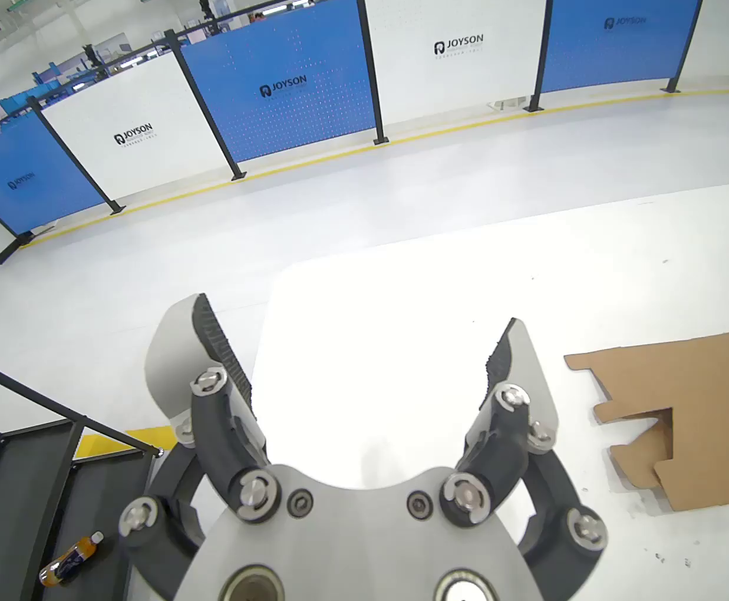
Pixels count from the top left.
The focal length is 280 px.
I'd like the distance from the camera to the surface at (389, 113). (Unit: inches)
About 95.3 in.

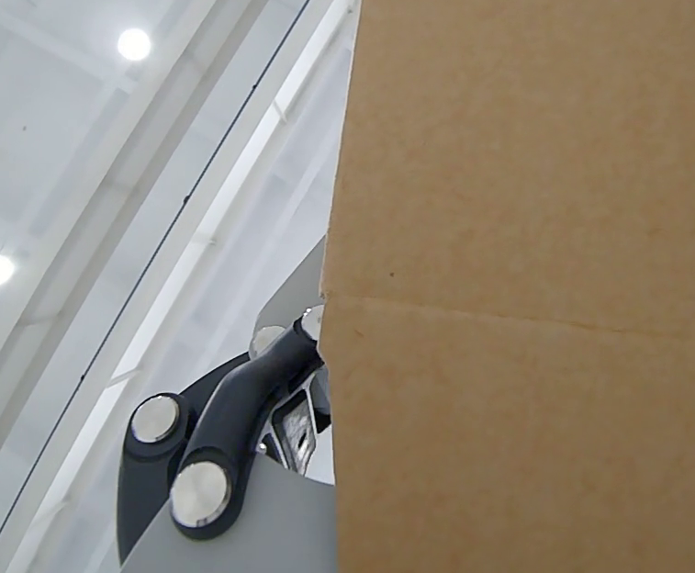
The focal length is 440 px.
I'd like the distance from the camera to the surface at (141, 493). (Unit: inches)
About 2.9 in.

